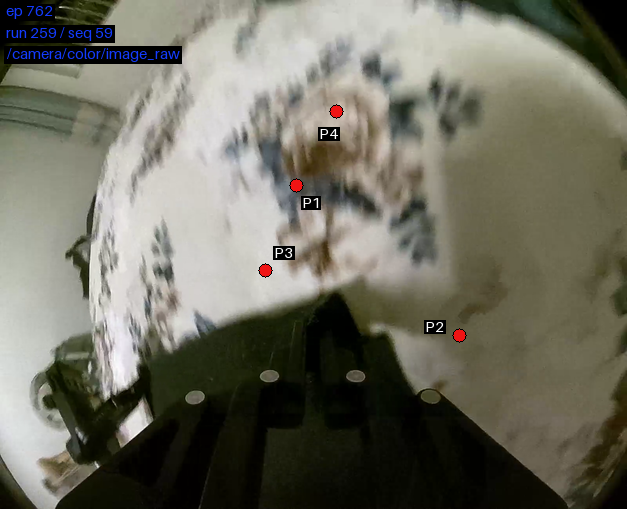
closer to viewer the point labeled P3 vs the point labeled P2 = the point labeled P2
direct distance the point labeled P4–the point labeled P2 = 18.4 centimetres
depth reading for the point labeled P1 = 18.1 centimetres
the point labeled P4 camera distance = 16.6 centimetres
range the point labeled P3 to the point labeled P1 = 7.2 centimetres
